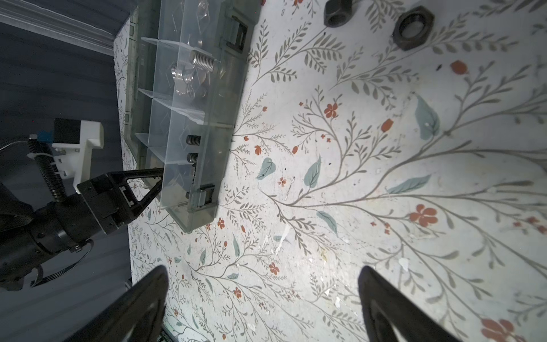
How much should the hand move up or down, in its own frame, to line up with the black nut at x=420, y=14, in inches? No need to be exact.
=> up 5 inches
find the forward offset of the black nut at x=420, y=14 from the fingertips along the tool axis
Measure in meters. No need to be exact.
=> roughly 0.09 meters
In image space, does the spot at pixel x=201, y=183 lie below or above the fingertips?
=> above
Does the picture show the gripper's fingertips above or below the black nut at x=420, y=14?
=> below
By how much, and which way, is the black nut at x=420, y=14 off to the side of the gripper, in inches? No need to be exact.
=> right 4 inches
